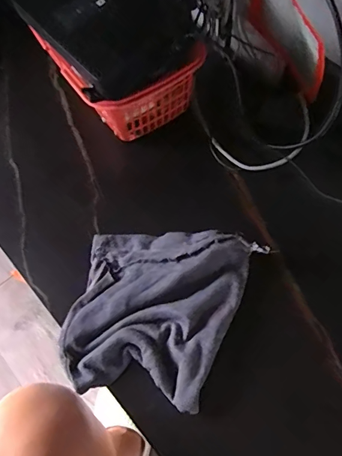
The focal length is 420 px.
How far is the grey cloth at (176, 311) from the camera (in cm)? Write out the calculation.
Opposite edges: (241, 235), (179, 411)
Physical span ≈ 18.5 cm
Span in the image = sqrt((241 - 179)^2 + (411 - 235)^2) = 187 px
Depth = focal length * physical span / span in the image = 420 * 18.5 / 187 = 41.6 cm
